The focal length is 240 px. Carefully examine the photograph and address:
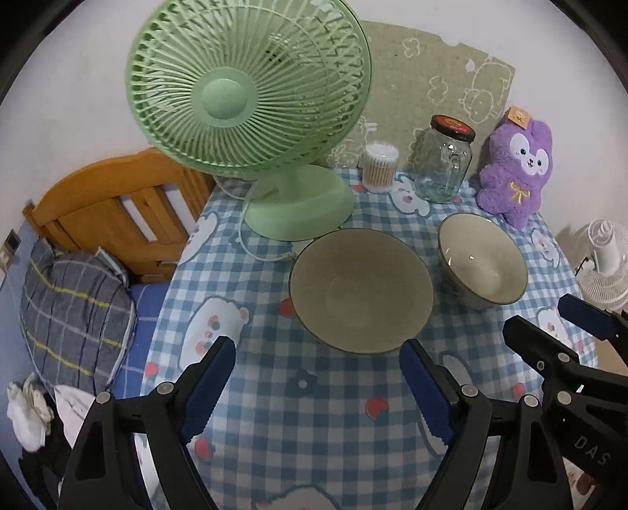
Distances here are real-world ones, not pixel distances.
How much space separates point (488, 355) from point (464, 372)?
4.2cm

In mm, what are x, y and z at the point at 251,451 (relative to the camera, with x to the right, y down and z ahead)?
(-64, 172, 181)

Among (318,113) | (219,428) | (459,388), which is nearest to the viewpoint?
(459,388)

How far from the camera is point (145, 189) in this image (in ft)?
1.36

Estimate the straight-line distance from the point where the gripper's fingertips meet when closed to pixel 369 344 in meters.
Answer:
0.07

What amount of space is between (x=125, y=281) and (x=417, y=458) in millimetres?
870

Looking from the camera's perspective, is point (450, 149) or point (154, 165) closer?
point (450, 149)

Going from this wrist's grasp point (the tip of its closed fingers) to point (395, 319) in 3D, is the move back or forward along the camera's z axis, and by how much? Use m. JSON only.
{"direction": "forward", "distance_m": 0.076}

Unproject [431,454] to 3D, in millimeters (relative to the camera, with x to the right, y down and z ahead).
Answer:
(114, 179, 169)

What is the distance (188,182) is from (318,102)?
361 mm

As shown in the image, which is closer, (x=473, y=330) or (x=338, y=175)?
(x=473, y=330)

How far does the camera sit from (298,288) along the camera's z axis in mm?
209

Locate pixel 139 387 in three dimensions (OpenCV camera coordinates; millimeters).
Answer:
(-482, 308, 473)

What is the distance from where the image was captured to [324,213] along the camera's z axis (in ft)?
1.07

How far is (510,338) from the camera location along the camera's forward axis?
99 millimetres

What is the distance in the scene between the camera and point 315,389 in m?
0.22

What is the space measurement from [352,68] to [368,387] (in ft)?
0.92

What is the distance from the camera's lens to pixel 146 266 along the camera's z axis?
2.197 feet

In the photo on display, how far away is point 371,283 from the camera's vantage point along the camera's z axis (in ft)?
0.80

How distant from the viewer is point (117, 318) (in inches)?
20.56

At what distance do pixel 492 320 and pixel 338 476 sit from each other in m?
0.25

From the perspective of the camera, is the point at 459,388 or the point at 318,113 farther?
the point at 318,113

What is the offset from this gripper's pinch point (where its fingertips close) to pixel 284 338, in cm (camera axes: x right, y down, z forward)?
(-3.4, 3.3, 11.8)

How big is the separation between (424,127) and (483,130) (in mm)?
127

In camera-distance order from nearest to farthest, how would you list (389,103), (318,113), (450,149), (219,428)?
(318,113)
(219,428)
(450,149)
(389,103)

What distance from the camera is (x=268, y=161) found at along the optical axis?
0.20m

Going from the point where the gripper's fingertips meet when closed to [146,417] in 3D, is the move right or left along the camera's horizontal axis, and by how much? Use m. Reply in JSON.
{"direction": "left", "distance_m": 0.054}
